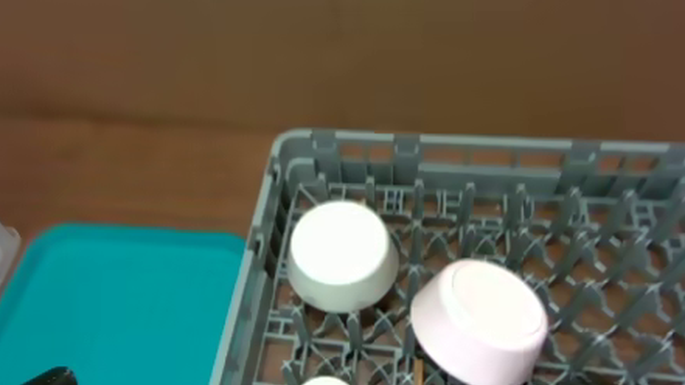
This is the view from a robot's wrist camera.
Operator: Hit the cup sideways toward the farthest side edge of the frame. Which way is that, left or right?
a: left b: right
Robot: a
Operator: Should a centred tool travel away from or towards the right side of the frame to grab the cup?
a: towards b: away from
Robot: a
